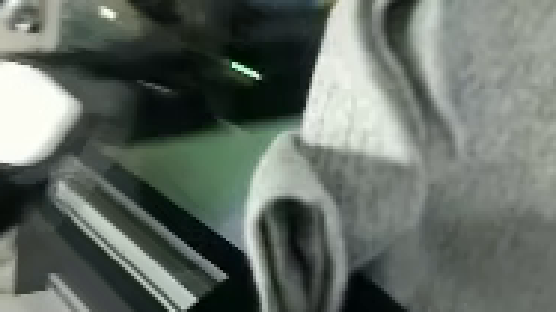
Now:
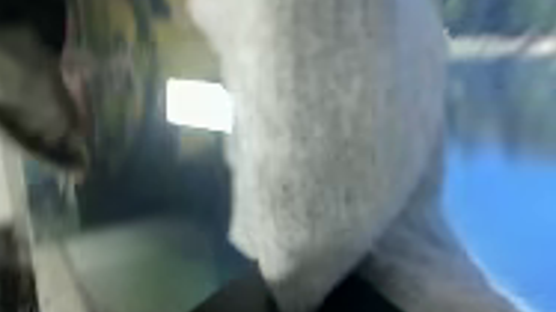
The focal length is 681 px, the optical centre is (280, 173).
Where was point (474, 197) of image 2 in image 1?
out of view
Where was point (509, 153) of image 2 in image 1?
out of view
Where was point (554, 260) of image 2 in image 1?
out of view
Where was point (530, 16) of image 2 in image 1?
out of view
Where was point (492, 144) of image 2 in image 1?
out of view
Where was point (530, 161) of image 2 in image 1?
out of view
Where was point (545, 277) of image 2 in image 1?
out of view
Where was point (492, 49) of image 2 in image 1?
out of view
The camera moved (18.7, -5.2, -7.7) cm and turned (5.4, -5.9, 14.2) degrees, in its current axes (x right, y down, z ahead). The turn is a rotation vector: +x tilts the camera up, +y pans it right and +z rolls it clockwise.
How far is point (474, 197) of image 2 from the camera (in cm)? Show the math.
Match in image 1: out of view, so can't triangulate
Depth by eye ≈ 32.7 cm
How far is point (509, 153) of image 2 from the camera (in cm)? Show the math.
Match in image 1: out of view, so can't triangulate
Depth by eye ≈ 30.7 cm
